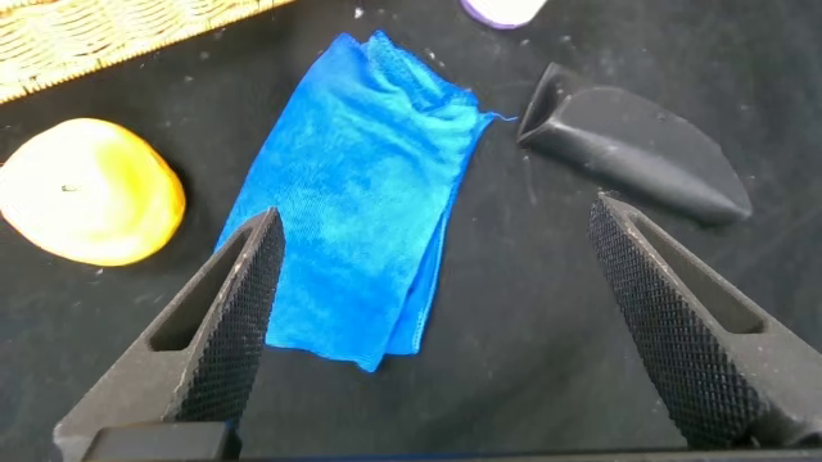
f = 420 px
**For the black case seen at (636, 141) to be kept by the crop, which half of the frame should be trimmed off, right or left?**
left

**Because of the black case seen at (636, 141), which side of the frame is the safe lane, right or left?**
left

